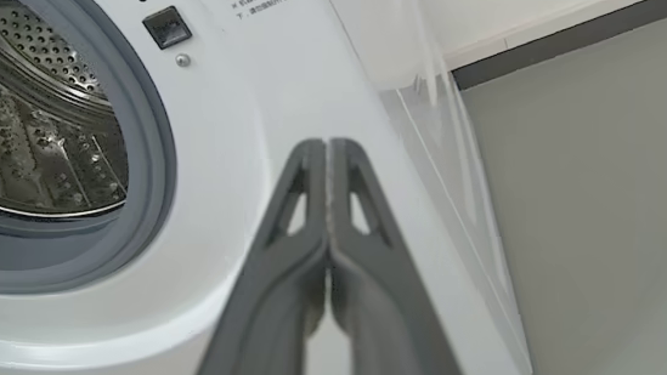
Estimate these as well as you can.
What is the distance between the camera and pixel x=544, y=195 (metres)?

0.784 m

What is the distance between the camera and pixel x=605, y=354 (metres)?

0.606 m

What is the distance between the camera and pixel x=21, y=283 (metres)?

0.516 m

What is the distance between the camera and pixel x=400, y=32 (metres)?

0.535 m

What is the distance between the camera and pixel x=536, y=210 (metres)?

0.778 m

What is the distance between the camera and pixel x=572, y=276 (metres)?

0.686 m

